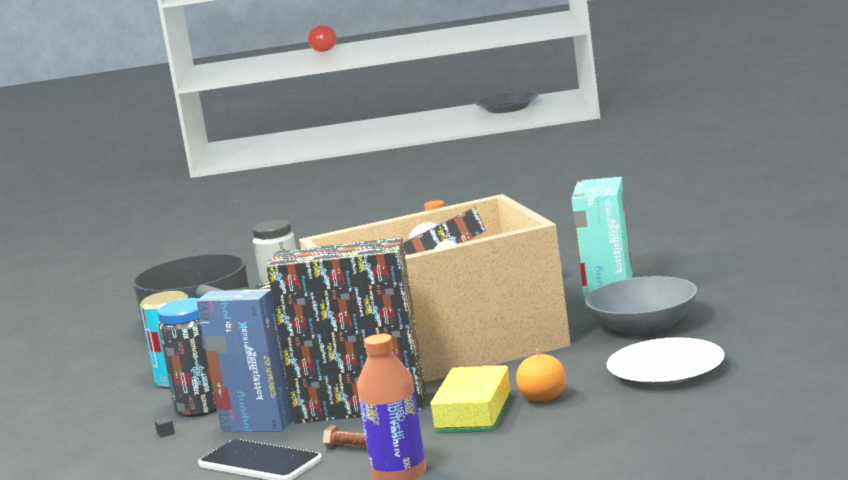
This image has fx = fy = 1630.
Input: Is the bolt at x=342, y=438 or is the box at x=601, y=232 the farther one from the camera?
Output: the box
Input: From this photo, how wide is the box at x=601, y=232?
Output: 0.07 m
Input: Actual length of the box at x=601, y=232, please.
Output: 0.15 m
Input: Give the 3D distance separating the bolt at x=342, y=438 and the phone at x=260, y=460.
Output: 0.10 m
